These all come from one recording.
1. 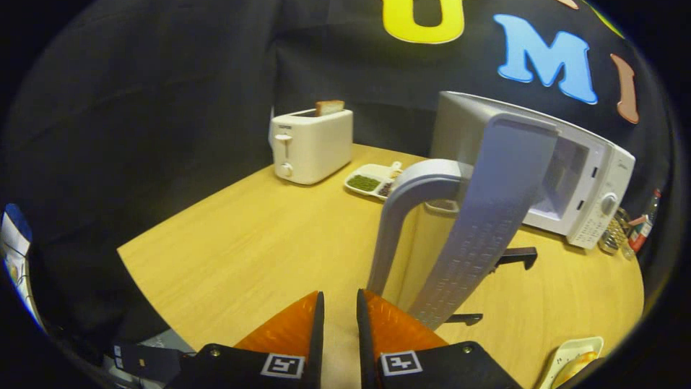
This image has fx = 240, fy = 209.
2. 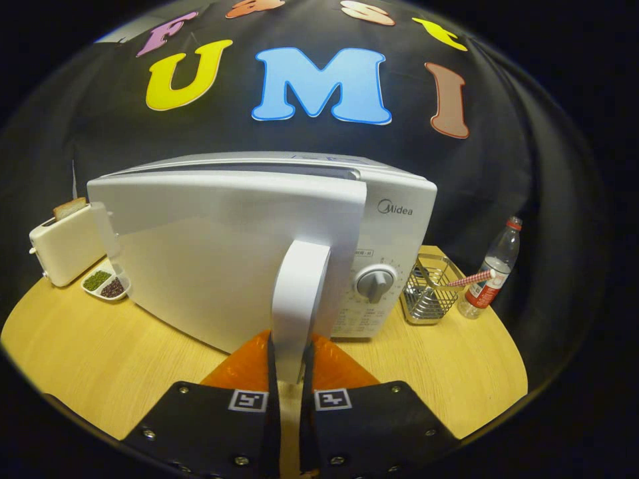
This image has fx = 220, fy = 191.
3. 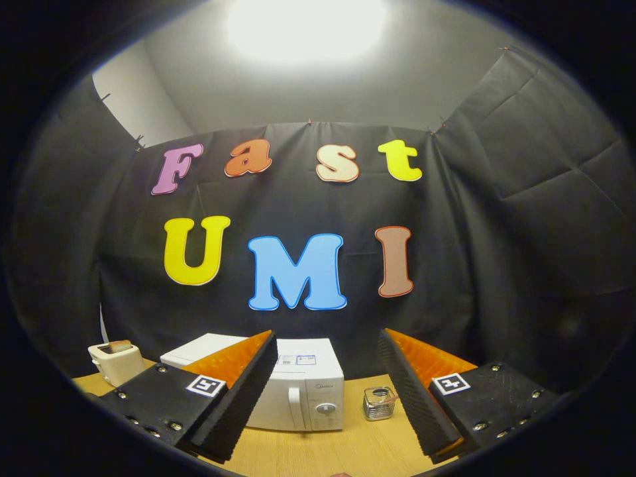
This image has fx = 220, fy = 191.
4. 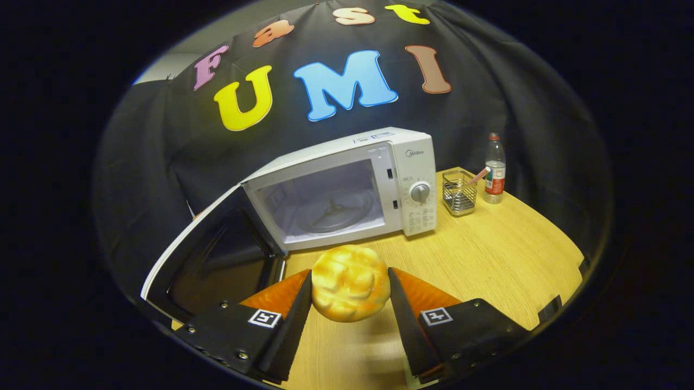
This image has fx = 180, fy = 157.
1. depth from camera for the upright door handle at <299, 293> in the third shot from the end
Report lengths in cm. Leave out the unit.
9.4
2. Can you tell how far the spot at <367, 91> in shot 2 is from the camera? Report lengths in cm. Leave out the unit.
41.1
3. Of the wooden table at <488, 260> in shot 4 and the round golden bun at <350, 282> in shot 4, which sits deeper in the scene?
wooden table
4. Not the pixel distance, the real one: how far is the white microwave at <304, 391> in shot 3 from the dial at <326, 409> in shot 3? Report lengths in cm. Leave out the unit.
6.6
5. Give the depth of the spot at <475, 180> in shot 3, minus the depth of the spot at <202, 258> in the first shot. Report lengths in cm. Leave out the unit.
32.7
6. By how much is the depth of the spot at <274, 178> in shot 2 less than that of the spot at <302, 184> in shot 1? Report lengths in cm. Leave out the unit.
41.0
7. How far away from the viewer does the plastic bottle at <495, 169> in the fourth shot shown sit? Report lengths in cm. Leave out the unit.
34.5
